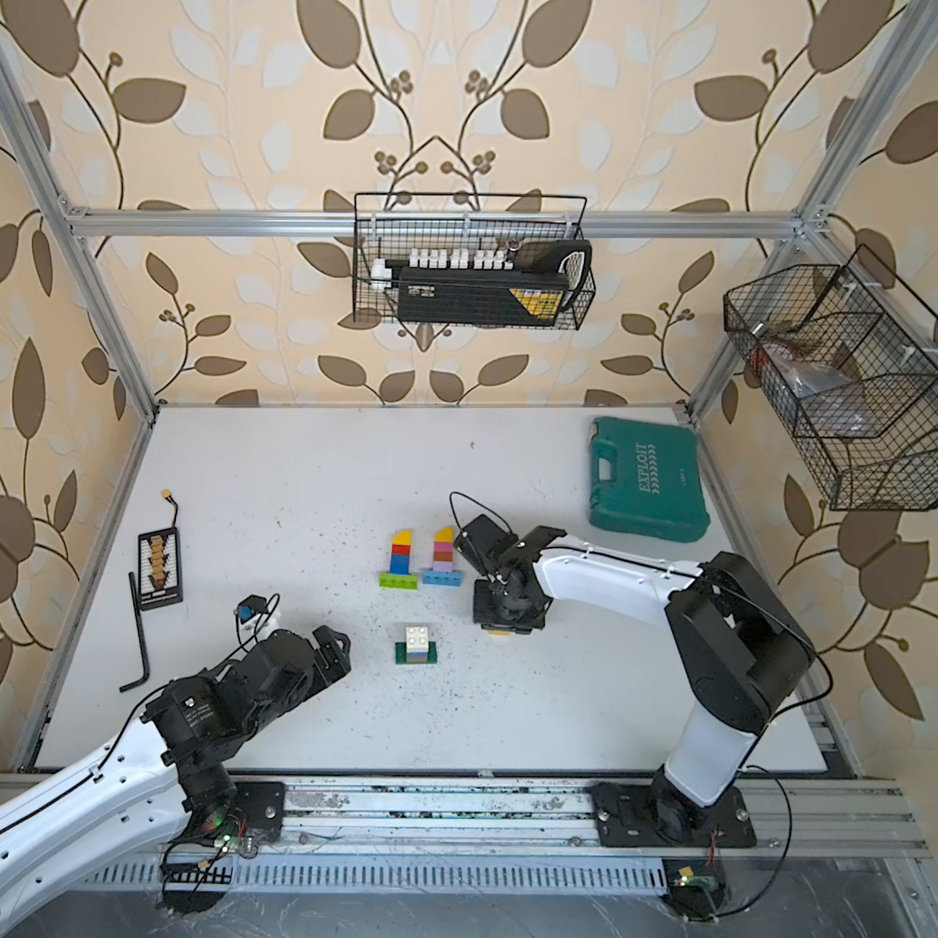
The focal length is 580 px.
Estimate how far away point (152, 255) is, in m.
0.996
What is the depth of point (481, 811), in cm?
76.3
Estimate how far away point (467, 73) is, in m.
0.784
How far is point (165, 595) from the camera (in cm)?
94.4
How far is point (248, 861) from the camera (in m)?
0.723
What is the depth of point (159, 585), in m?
0.950
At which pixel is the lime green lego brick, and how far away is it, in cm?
(386, 581), 95.9 cm
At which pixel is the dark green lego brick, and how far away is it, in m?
(432, 656), 0.883 m
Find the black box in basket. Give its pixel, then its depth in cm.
(531, 290), 84.4 cm
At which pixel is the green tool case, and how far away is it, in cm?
(646, 477), 104.0 cm
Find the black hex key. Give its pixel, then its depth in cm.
(136, 606), 94.2 cm
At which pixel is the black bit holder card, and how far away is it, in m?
(159, 554), 0.992 m
